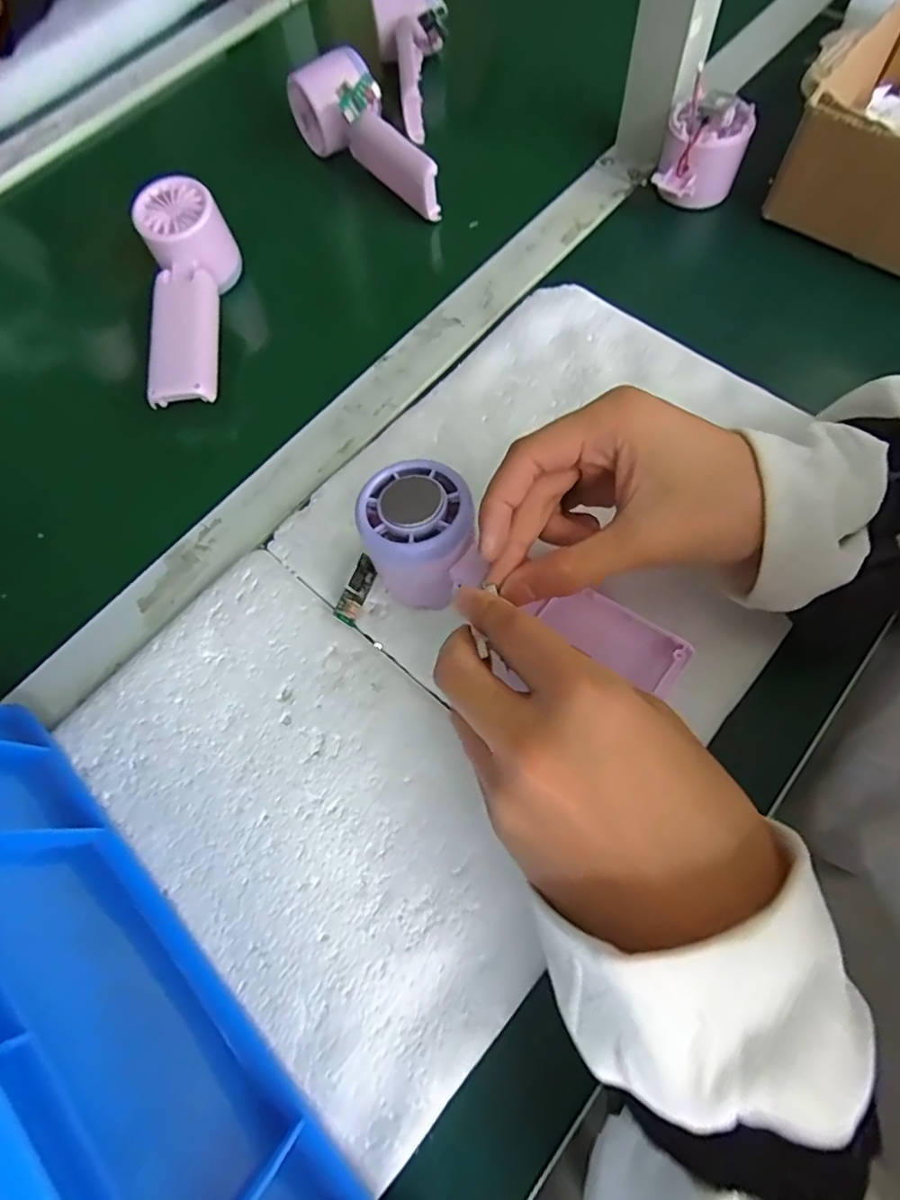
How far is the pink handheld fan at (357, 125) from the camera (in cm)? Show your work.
Edge pixels: (318, 56), (434, 223)
Actual size ≈ 15.5 cm
Size in the image = √((434 − 318)² + (223 − 56)²) = 203 px
Focal length ≈ 590 px
Depth = focal length × actual size ÷ size in the image = 590 × 15.5 ÷ 203 = 45.0 cm
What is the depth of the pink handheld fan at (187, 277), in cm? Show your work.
Edge pixels: (181, 174), (201, 400)
Actual size ≈ 15.2 cm
Size in the image = √((201 − 181)² + (400 − 174)²) = 227 px
Depth = focal length × actual size ÷ size in the image = 590 × 15.2 ÷ 227 = 39.5 cm
